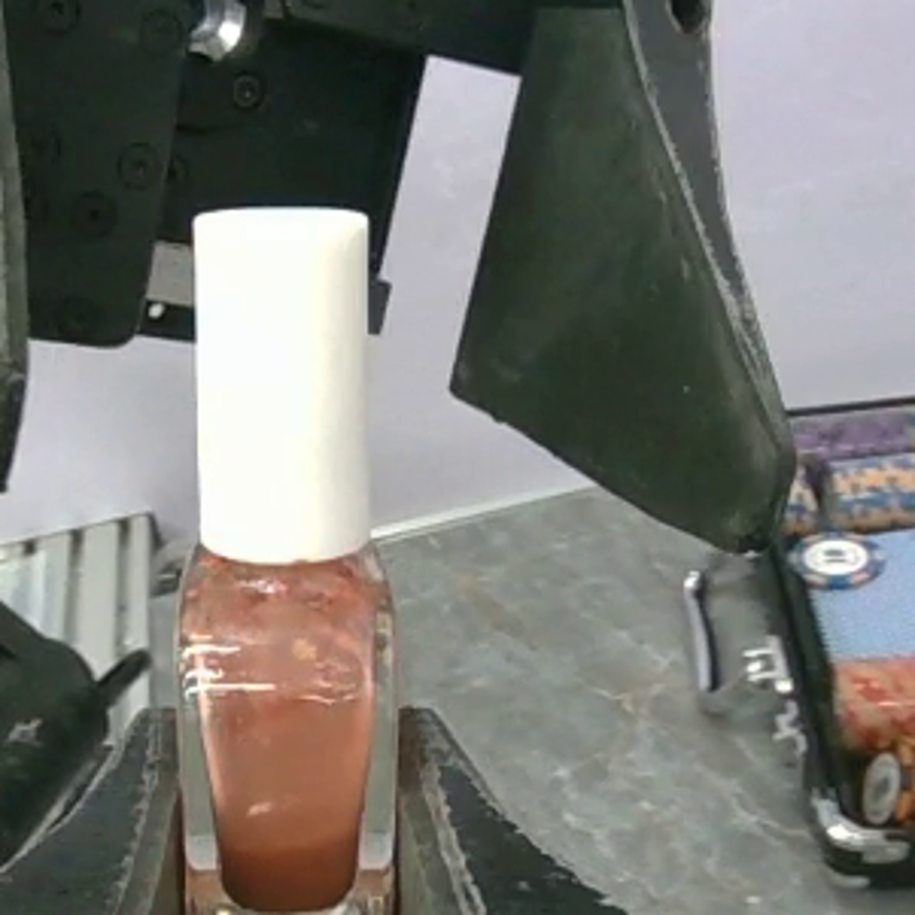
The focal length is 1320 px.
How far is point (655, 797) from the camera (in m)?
0.548
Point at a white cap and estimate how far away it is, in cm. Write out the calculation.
Location: (278, 259)
Edge pixels: (281, 211), (281, 563)
Apparent span = 563 - 211 = 352 px
Actual span ≈ 3.1 cm
Distance from the camera = focal length * actual span / apparent span = 1320 * 3.1 / 352 = 11.6 cm
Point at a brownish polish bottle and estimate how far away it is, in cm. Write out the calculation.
Location: (287, 694)
Edge pixels: (183, 585), (384, 578)
Apparent span = sqrt((384 - 183)^2 + (585 - 578)^2) = 201 px
Actual span ≈ 1.9 cm
Distance from the camera = focal length * actual span / apparent span = 1320 * 1.9 / 201 = 12.5 cm
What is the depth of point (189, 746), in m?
0.120
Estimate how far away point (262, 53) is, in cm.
19.9
